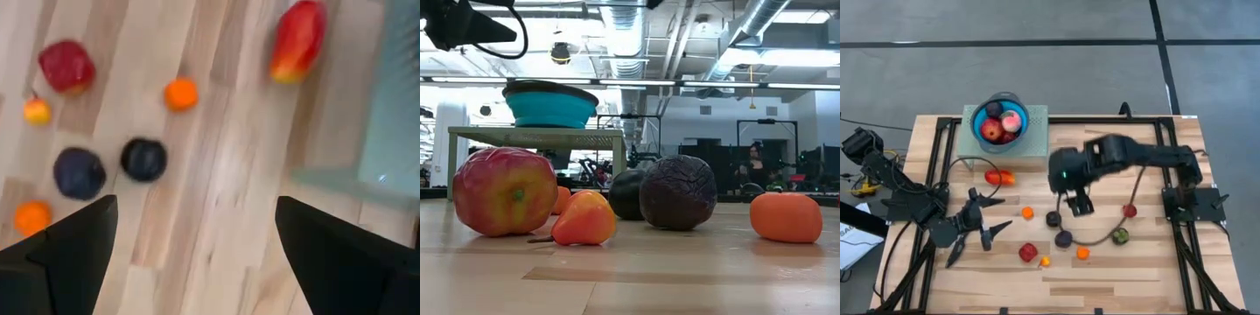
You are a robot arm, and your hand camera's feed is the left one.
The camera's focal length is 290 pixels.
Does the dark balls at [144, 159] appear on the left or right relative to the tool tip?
My answer: left.
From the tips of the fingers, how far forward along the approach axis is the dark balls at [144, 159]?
The dark balls at [144, 159]: 21 cm.
